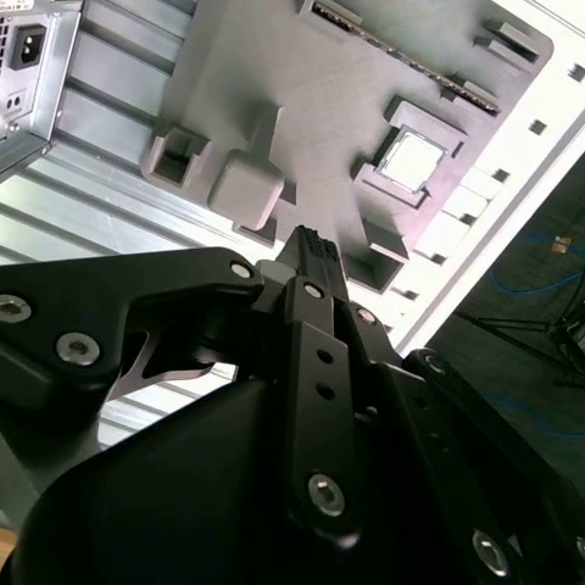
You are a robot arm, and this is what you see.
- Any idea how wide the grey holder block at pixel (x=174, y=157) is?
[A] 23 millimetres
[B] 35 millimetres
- [B]
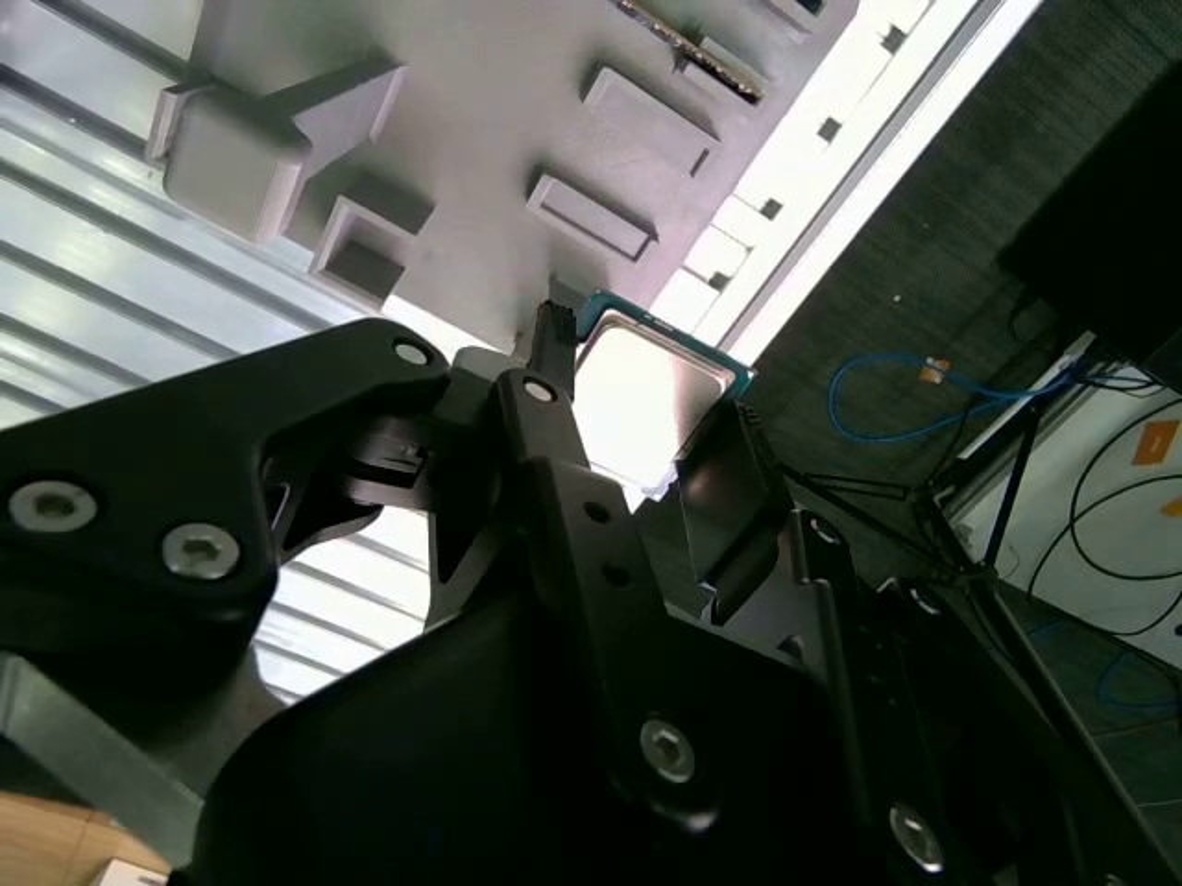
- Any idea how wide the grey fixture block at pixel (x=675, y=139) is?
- 18 millimetres
